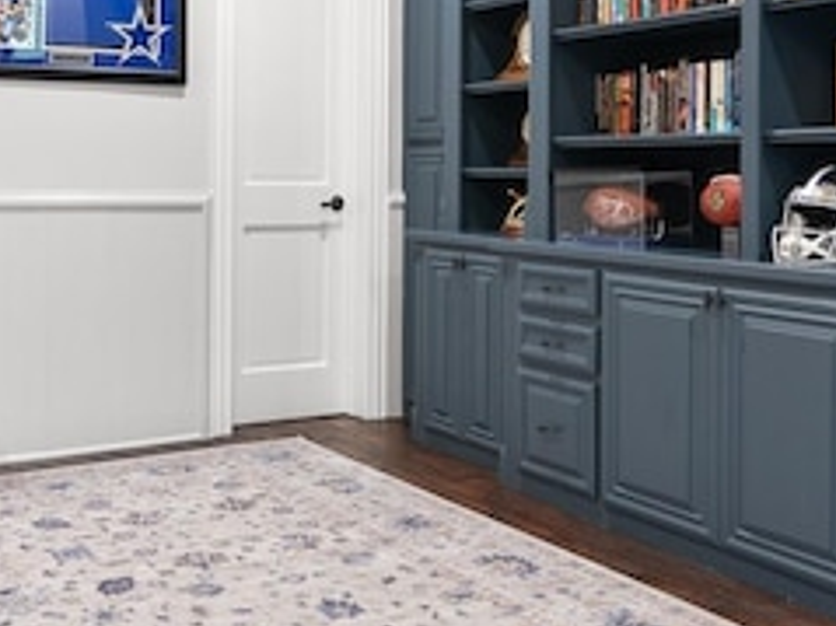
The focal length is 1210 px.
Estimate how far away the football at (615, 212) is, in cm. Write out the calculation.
Edge pixels: (582, 210), (657, 210)
Real size ~ 23.9 cm
Apparent size = 657 - 582 = 75 px
Depth = focal length * real size / apparent size = 1210 * 23.9 / 75 = 385.6 cm
